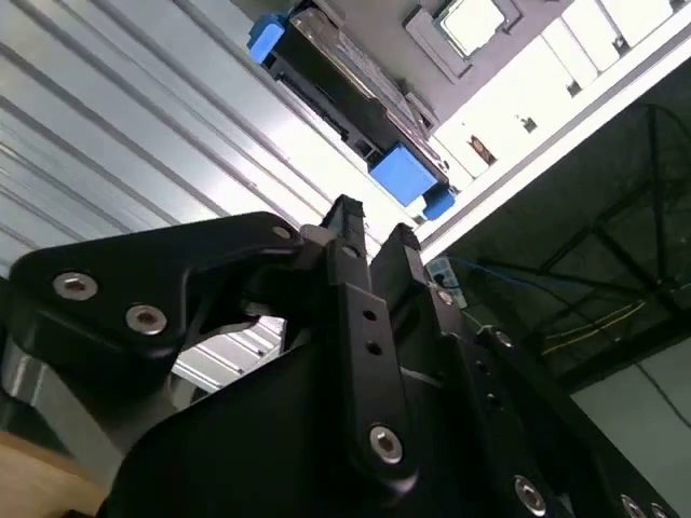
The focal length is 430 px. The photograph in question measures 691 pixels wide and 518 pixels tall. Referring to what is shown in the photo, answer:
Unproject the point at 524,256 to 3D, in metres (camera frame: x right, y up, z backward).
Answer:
(0.572, -0.002, -1.355)

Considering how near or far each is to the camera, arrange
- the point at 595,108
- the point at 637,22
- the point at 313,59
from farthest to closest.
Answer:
the point at 595,108 → the point at 637,22 → the point at 313,59

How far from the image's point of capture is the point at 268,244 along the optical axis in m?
0.106

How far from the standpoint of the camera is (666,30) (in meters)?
0.305

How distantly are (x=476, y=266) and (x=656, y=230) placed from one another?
21.41 inches

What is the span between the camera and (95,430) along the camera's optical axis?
0.063 meters

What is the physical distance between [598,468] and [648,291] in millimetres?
1264

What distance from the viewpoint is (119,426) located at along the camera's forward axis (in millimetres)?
64

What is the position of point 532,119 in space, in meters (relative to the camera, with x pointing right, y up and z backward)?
(0.152, 0.110, -0.341)

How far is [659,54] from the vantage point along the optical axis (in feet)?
1.029

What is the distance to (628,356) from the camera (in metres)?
1.572

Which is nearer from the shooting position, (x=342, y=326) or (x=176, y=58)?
(x=342, y=326)

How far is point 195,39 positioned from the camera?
312 millimetres

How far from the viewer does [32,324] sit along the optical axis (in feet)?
0.209

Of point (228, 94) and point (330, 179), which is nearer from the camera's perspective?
point (228, 94)

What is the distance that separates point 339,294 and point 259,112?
0.283 meters

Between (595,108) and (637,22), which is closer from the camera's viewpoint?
(637,22)

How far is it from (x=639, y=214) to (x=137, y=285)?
1518mm

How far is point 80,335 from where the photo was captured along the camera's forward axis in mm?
64

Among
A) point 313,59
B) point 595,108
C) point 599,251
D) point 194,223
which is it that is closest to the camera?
point 194,223

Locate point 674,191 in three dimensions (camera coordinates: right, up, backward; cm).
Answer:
(97.1, 18.9, -124.2)

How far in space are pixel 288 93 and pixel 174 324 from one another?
29.4cm

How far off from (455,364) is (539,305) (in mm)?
1508
